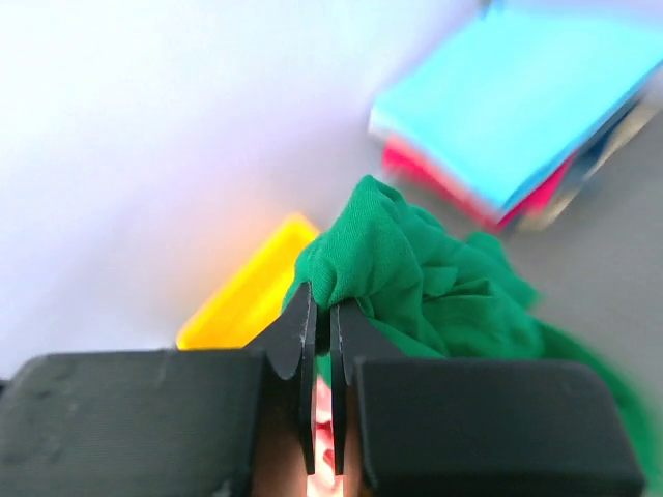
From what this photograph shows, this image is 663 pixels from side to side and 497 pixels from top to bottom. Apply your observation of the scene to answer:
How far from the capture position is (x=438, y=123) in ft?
1.498

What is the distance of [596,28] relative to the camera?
42.9cm

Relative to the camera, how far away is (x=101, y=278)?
497 mm

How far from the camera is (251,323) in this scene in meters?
0.601

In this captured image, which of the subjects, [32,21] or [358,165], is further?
[358,165]

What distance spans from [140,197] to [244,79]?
0.601 feet

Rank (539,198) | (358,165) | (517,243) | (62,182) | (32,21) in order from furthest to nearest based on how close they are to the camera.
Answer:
1. (358,165)
2. (517,243)
3. (539,198)
4. (62,182)
5. (32,21)

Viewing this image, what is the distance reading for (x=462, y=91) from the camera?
466mm

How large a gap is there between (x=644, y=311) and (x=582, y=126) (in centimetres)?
19.7

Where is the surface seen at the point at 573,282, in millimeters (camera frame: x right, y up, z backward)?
(269, -38, -450)

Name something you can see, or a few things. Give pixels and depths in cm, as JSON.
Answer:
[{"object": "green t-shirt", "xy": [435, 285], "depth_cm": 15.9}]

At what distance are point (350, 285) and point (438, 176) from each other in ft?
1.283

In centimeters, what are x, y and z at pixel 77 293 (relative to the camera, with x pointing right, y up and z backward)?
(-31.1, -5.5, -48.9)

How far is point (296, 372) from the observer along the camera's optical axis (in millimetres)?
74

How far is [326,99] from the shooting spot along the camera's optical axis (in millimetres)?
546

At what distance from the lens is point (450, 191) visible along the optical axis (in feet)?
1.578

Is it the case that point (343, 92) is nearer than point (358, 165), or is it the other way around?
point (343, 92)

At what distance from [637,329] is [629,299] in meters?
0.032
